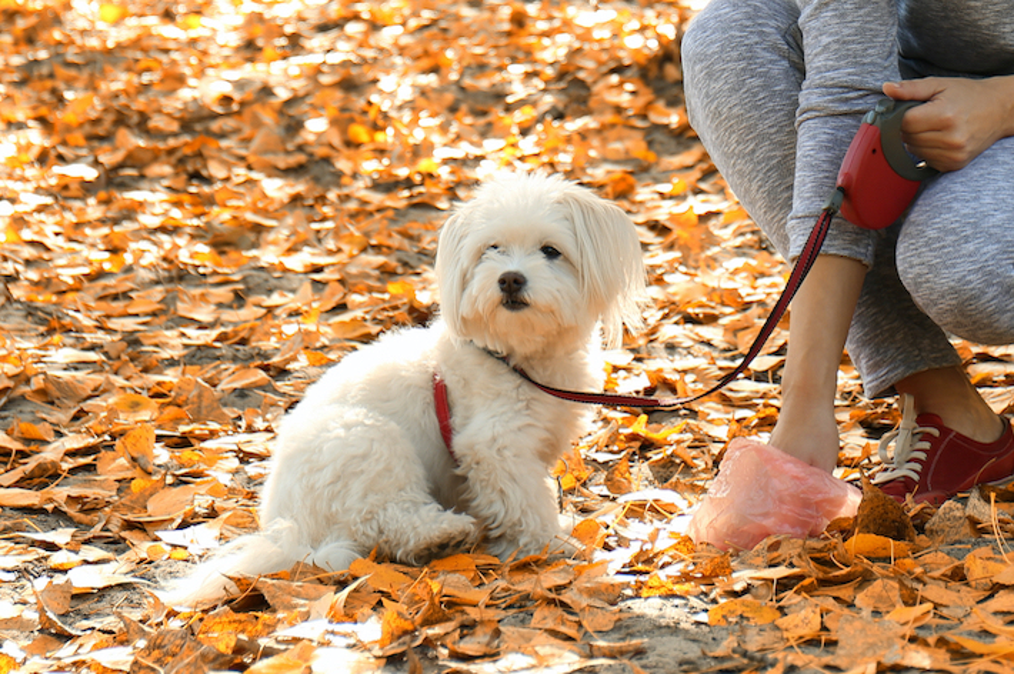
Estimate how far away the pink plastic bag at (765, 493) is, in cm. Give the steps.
Edges: (725, 452), (856, 513)
Physical size ≈ 12.8 cm
Size in pixels = √((856 - 725)² + (513 - 452)²) = 145 px
Focal length ≈ 3610 px
Distance = focal length · physical size / size in pixels = 3610 · 12.8 / 145 = 318.7 cm
